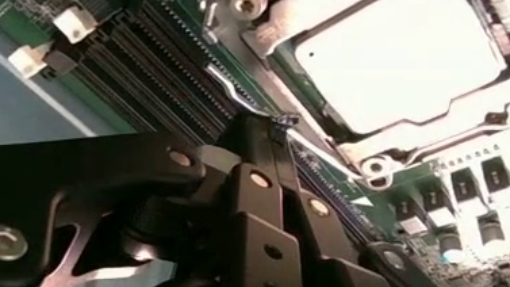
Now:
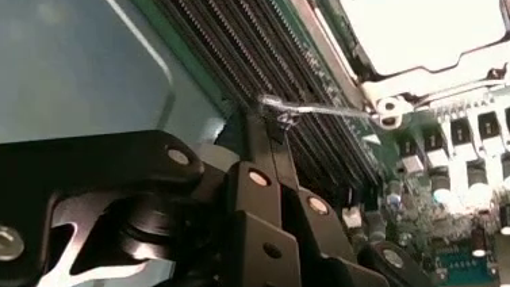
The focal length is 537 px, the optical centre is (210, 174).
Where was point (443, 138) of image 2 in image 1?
[444, 193]
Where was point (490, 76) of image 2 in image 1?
[489, 121]
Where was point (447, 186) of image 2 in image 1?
[457, 245]
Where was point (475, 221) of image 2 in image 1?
[496, 276]
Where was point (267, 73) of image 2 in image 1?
hidden
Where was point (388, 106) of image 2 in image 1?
[374, 167]
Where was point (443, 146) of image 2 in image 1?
[445, 203]
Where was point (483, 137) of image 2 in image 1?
[491, 188]
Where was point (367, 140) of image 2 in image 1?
[356, 203]
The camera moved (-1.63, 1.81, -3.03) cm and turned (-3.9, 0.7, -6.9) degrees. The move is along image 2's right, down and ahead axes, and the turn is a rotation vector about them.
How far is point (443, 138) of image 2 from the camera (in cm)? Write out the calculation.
Same point in image 1: (444, 193)
Lens distortion: small
Without the rotation = (444, 193) rotated by (3.9, -0.7, 6.9) degrees = (434, 184)
Shift in y = 184 − 138 = 46 px
Pixels from centre = 184 − 174 = 10 px
Depth = (focal length × move down − pixels from centre × move ahead) / shift = (537 × 1.81 − 10 × (-3.03)) / 46 = (971.97 − (-30.3)) / 46 = 1002.27 / 46 = 21.8 cm
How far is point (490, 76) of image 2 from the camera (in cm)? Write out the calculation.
Same point in image 1: (489, 121)
Lens distortion: small
Without the rotation = (489, 121) rotated by (3.9, -0.7, 6.9) degrees = (489, 118)
Shift in y = 118 − 76 = 42 px
Pixels from centre = 118 − 174 = -56 px
Depth = (focal length × move down − pixels from centre × move ahead) / shift = (537 × 1.81 − (-56) × (-3.03)) / 42 = (971.97 − 169.68) / 42 = 802.29 / 42 = 19.1 cm
